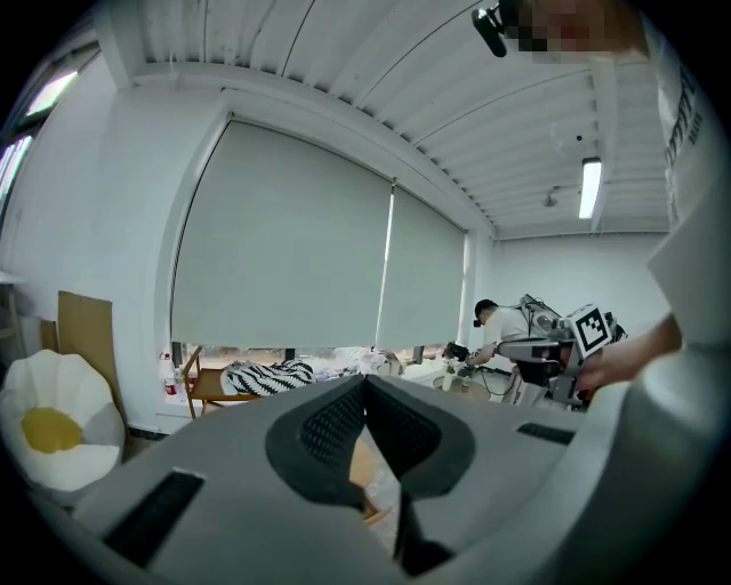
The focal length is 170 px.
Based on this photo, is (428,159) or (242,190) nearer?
(242,190)

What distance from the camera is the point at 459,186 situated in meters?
2.009

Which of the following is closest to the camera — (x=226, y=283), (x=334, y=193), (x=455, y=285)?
(x=226, y=283)

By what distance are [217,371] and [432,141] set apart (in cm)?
262.5

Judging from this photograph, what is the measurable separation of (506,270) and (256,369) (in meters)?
4.006

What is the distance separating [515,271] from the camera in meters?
2.670

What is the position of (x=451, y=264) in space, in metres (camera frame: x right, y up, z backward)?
(1.305, 0.387, -2.389)

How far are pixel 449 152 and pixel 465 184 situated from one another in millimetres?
649

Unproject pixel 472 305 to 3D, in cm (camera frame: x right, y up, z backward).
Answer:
(172.2, -24.1, -247.6)

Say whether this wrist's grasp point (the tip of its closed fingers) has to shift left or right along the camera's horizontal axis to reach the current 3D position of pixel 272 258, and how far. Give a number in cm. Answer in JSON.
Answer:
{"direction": "left", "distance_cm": 66.6}

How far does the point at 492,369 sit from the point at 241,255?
414.0cm

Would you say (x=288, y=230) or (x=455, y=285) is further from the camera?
(x=455, y=285)

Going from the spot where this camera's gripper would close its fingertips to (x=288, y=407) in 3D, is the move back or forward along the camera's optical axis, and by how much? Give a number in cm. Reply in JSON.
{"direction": "back", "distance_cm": 4.1}

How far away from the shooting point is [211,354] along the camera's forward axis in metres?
1.046

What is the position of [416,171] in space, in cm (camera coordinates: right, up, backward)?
(56.6, 128.0, -160.7)

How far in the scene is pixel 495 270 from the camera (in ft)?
9.690

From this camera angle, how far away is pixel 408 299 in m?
1.898

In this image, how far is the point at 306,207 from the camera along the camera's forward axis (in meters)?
1.261

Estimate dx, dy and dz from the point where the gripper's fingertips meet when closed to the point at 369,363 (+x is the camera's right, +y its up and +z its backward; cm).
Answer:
(4.4, -62.1, -140.1)

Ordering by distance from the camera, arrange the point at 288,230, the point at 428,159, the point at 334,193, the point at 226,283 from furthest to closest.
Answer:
1. the point at 428,159
2. the point at 334,193
3. the point at 288,230
4. the point at 226,283

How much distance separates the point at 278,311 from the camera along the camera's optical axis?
118.9 centimetres

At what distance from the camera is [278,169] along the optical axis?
1110 mm

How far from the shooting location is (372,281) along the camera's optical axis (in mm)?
1634

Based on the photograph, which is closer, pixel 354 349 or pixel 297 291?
pixel 297 291

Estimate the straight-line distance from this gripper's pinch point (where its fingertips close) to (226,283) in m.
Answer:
1.289

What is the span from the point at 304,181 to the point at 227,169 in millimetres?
601

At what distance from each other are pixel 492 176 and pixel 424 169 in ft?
3.152
